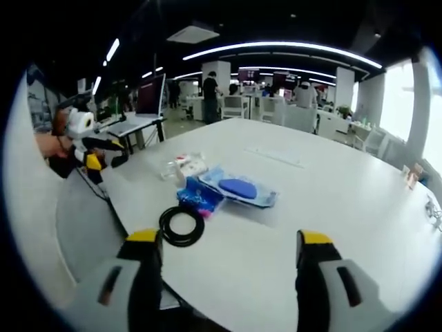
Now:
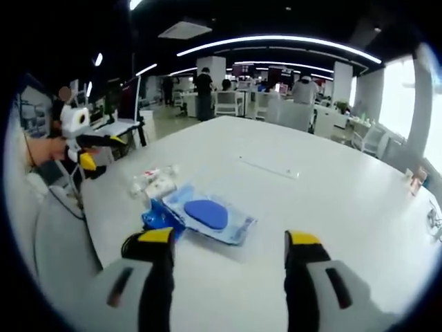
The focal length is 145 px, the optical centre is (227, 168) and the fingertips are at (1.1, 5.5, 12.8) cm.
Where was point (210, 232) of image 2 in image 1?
[245, 200]
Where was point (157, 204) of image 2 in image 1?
[192, 181]
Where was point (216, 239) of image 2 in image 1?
[251, 204]
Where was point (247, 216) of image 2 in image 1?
[271, 190]
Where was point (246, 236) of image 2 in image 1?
[274, 202]
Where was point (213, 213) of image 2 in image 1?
[243, 187]
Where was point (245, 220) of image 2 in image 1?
[270, 193]
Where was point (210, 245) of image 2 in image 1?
[244, 212]
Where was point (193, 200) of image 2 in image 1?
[224, 179]
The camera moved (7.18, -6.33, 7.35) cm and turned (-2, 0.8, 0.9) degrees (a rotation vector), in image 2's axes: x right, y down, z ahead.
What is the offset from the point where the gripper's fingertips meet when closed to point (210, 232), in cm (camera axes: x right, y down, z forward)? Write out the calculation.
In image 1: (245, 200)
Lens distortion: too large to triangulate
Estimated depth ≈ 25.8 cm
Right of the camera ≈ -3.1 cm
Down from the camera ≈ 12.4 cm
From the fingertips = (right, down, depth) - fingertips = (-3.1, 12.4, 25.8) - (1.1, 5.5, 12.8) = (-4.2, 6.9, 13.0) cm
Between the fingers? no
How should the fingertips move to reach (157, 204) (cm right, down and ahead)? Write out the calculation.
In image 1: (192, 181)
Lens distortion: too large to triangulate
Estimated depth ≈ 31.7 cm
Right of the camera ≈ -17.1 cm
Down from the camera ≈ 8.9 cm
From the fingertips = (right, down, depth) - fingertips = (-17.1, 8.9, 31.7) - (1.1, 5.5, 12.8) = (-18.2, 3.4, 18.9) cm
Between the fingers? no
